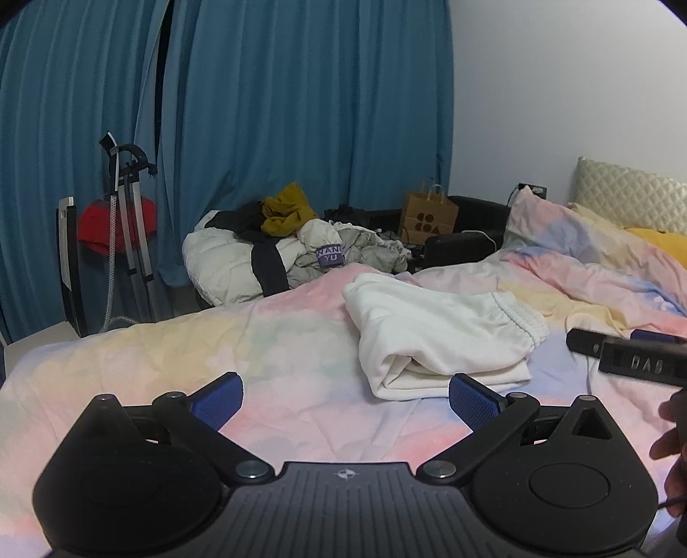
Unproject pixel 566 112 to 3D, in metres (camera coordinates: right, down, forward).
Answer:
(1.168, -1.000, 1.224)

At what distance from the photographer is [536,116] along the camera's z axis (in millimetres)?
1403

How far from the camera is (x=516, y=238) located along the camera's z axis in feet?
3.680

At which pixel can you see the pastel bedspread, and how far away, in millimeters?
(258, 352), 549 millimeters

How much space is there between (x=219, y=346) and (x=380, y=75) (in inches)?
73.06

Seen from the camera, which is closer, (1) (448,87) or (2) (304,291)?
(2) (304,291)

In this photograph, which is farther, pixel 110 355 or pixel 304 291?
pixel 304 291

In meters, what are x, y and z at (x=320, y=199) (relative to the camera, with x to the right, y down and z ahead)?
(-0.167, -0.573, 1.806)

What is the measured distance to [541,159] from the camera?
1473 millimetres

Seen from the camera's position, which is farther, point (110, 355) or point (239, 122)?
point (239, 122)

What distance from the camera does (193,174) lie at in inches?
56.14

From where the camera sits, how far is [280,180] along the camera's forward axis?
65.20 inches

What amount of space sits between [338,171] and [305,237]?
770mm

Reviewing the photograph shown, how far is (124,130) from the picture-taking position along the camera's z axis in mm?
1176

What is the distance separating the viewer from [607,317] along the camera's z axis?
0.635 metres

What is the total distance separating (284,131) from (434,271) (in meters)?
1.223

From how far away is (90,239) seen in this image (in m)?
1.164

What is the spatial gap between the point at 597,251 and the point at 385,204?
1396 mm
